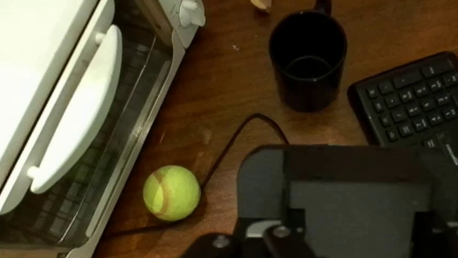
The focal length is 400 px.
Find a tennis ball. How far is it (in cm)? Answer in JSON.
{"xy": [171, 193], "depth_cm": 43.3}
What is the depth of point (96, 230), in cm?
45.2
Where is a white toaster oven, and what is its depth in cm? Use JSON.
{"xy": [7, 82], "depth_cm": 31.3}
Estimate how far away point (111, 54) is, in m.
0.32
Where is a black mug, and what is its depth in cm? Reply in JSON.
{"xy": [308, 55], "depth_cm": 50.0}
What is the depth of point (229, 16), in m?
0.54
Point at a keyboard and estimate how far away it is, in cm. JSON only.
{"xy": [413, 99], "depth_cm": 46.9}
